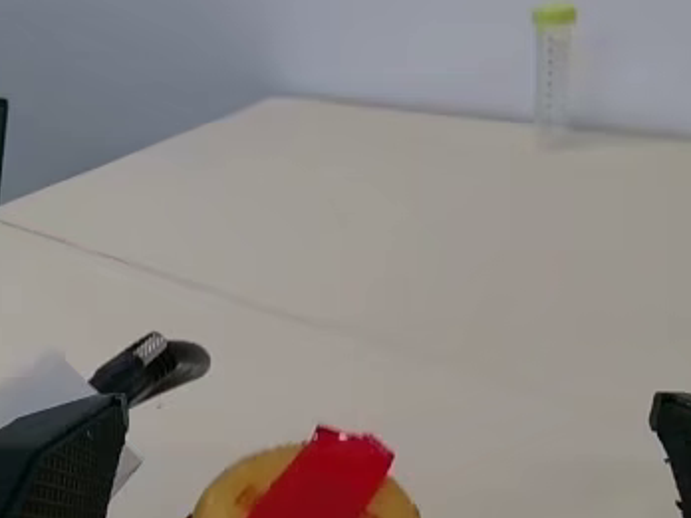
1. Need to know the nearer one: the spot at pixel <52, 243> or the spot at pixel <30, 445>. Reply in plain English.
The spot at pixel <30, 445> is nearer.
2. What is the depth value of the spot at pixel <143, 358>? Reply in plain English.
The spot at pixel <143, 358> sits about 16.8 cm away.
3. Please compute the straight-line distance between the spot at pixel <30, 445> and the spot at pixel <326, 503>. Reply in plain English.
~3.2 cm
